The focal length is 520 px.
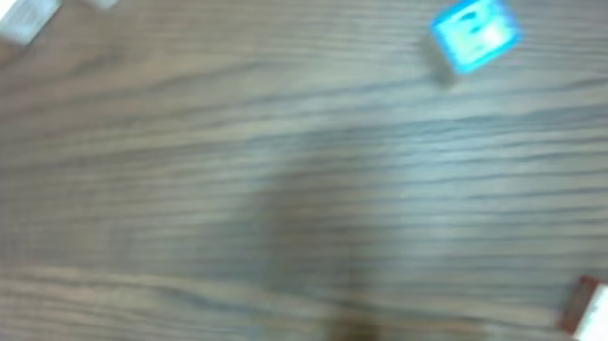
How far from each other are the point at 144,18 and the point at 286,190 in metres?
0.119

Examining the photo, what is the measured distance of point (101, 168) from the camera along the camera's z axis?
0.287 meters

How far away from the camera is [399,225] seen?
26.7 centimetres

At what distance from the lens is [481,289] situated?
26.1 centimetres

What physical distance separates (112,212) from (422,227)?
165 millimetres

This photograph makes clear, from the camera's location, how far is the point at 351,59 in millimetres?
273

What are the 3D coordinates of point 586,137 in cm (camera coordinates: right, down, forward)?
(14.6, -1.7, 25.7)

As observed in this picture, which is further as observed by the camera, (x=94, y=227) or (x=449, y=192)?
(x=94, y=227)

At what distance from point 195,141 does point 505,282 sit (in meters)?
0.179

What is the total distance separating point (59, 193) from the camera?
28.9 centimetres

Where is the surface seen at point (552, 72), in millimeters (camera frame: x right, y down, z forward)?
(129, -51, 260)

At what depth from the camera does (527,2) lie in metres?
0.263

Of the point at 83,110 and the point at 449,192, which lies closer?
the point at 449,192

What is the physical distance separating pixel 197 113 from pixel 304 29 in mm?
72

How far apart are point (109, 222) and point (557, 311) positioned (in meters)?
0.242

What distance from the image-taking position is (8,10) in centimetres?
26.6

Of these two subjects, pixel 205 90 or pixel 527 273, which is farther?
pixel 205 90

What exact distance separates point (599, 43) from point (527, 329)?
0.500 ft

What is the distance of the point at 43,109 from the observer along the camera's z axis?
0.292 m

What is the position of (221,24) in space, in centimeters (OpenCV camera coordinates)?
(-4.3, -7.7, 28.2)

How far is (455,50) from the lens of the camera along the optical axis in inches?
9.26
